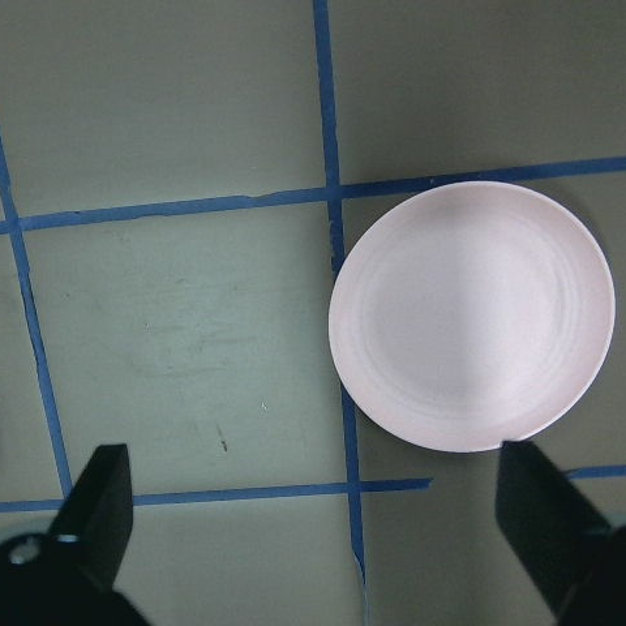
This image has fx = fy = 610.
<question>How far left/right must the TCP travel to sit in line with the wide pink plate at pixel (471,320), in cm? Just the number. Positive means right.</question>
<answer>13.1</answer>
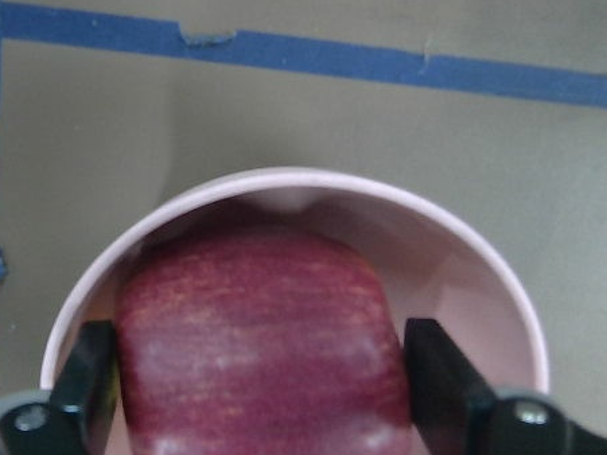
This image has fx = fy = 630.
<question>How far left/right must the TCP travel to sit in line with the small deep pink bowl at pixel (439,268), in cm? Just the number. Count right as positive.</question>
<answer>5.6</answer>
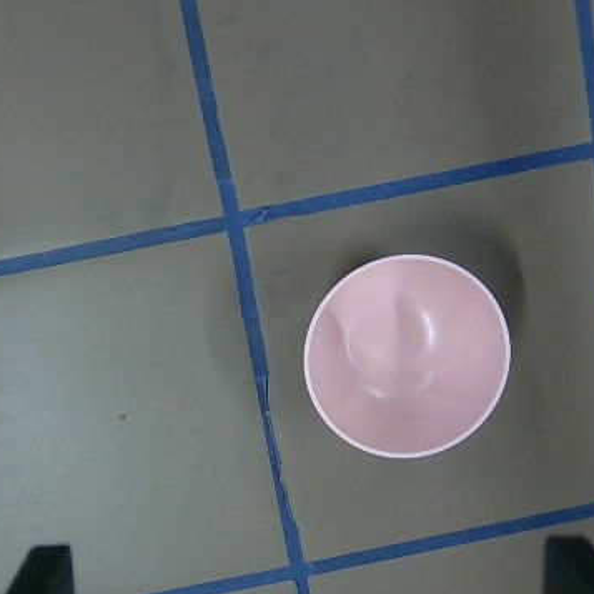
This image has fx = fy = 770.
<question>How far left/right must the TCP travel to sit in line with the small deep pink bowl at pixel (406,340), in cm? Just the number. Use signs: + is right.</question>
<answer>8.7</answer>
